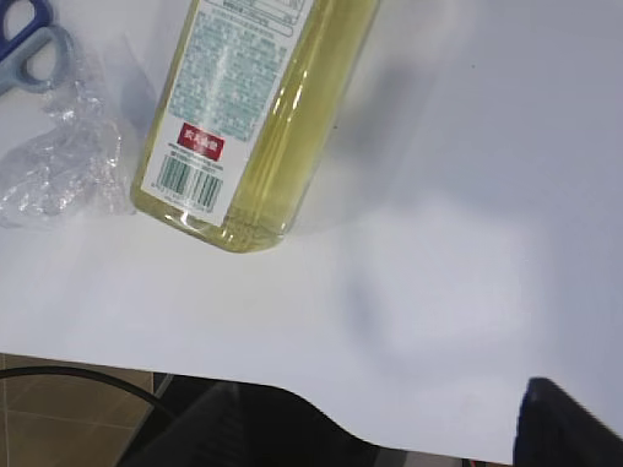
In the wrist camera's image, what's the vertical gap between the bottle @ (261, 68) and the gripper's pointing direction, in cm?

4.9 up

Right or left: which way to slide the gripper toward the bottle?

left

can u tell if the blue scissors is left or right of gripper

left

Going 40 cm along the direction the fingers point: short of the blue scissors still?

Nope.

Along the approach direction, how far must the gripper still advance to reach the bottle, in cm? Digits only.

13.9

